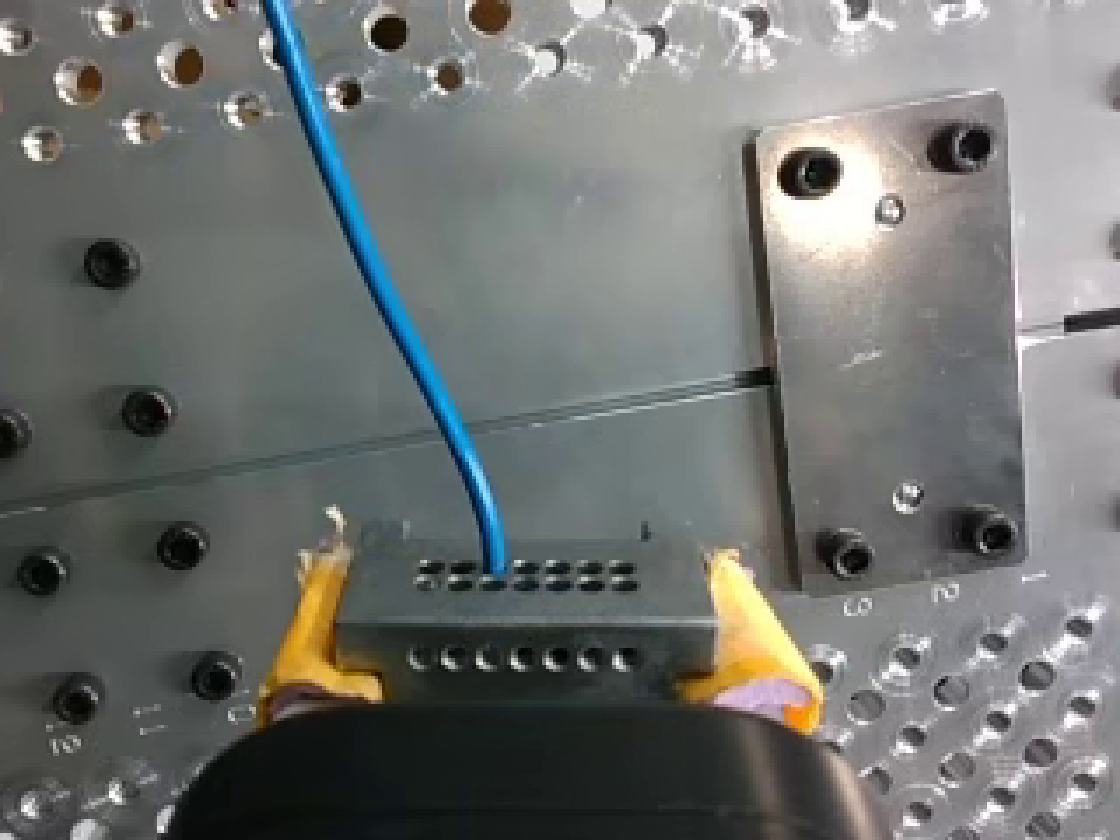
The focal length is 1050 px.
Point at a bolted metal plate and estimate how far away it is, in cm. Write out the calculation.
Location: (894, 334)
Edge pixels: (875, 109), (906, 577)
Size in the image = √((906 - 875)² + (577 - 109)²) = 469 px
Actual size ≈ 9.8 cm
Distance = focal length · actual size / size in the image = 1050 · 9.8 / 469 = 21.9 cm
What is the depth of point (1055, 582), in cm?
23.8
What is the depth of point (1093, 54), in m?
0.21
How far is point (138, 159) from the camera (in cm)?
20.8
